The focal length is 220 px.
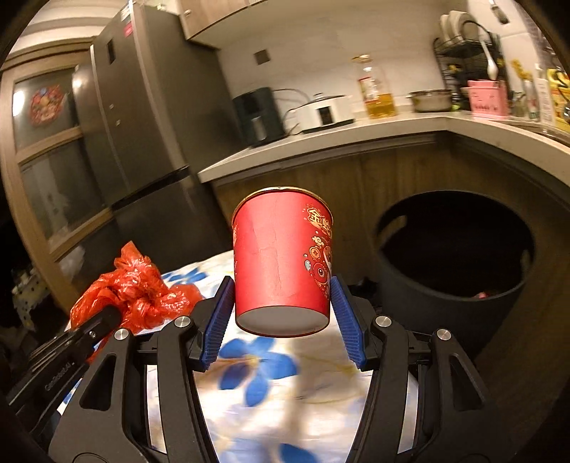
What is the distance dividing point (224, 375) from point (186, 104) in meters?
1.000

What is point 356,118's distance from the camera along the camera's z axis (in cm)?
100.7

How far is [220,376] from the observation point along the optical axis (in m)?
0.195

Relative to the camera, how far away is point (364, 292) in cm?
84.4

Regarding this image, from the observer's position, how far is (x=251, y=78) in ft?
3.567

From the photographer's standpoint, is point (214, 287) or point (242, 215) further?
point (214, 287)

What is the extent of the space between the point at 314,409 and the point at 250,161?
2.524 feet

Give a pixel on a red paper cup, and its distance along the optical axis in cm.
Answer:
(283, 263), 10.9 cm

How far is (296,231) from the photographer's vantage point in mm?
123

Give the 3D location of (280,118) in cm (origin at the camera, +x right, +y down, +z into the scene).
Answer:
(-0.7, -57.4, 105.4)

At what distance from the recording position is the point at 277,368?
19.7cm

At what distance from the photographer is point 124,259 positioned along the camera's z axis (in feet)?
0.561

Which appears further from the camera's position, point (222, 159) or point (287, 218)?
point (222, 159)

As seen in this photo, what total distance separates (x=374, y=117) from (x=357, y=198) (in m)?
0.465

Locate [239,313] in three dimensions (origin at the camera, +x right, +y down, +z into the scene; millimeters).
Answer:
(-22, 45, 104)

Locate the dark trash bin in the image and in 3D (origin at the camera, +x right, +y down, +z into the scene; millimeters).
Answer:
(459, 256), at (304, 52, 277)

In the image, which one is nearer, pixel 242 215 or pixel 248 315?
pixel 248 315

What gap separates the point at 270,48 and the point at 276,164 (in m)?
0.857

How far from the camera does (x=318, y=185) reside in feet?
2.541
